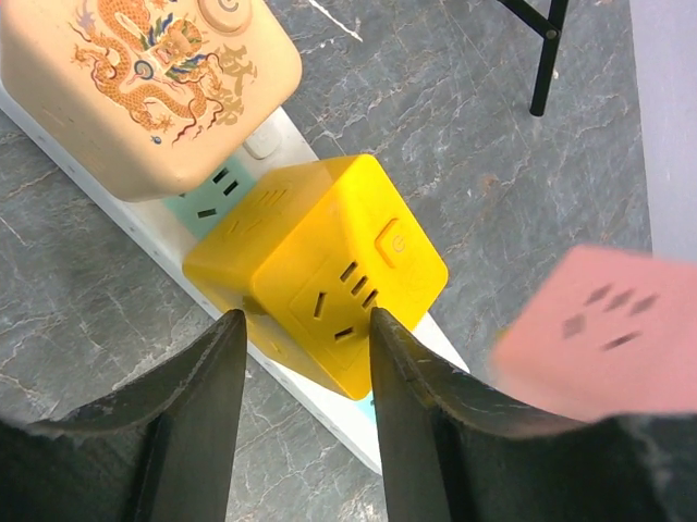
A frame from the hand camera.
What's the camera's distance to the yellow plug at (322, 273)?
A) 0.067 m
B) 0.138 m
B
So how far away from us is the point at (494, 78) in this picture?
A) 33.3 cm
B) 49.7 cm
A
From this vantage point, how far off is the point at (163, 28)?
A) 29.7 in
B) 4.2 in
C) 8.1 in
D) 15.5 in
B
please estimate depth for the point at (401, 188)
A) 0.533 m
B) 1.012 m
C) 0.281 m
C
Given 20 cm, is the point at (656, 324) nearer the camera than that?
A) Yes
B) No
A
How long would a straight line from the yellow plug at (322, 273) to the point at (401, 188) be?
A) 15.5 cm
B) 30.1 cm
A
